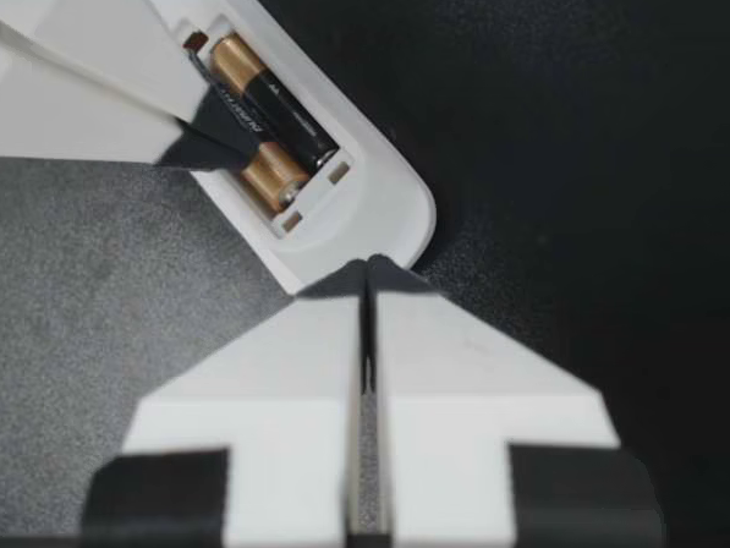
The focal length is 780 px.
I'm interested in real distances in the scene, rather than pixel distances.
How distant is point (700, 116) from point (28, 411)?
24.7cm

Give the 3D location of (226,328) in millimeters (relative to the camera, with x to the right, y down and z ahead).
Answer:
(-46, 18, 260)

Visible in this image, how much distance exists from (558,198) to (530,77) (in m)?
0.036

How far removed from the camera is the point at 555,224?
22.4 cm

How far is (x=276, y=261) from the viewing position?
0.823 ft

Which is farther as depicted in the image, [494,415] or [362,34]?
[362,34]

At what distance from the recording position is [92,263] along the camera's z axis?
278 millimetres

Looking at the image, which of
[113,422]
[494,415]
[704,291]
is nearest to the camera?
[494,415]

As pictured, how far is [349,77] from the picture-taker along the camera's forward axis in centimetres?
24.5

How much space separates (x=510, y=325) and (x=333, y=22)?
109 millimetres

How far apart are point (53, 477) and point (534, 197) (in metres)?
0.200

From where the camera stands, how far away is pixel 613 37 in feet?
0.718

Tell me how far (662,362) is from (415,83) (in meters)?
0.108

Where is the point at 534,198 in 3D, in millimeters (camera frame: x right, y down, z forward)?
(49, -22, 226)

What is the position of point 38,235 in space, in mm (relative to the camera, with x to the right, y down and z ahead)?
(-120, -14, 285)

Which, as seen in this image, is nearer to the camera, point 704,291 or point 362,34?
point 704,291

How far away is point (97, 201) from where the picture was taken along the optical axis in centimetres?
27.7

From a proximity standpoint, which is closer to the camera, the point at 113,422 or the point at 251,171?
the point at 251,171

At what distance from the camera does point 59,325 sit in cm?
28.3

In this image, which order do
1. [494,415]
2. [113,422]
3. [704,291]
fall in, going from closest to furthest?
[494,415], [704,291], [113,422]

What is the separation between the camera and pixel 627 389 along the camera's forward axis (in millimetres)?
218

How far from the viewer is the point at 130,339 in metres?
0.273

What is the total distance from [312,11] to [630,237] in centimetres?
12.0
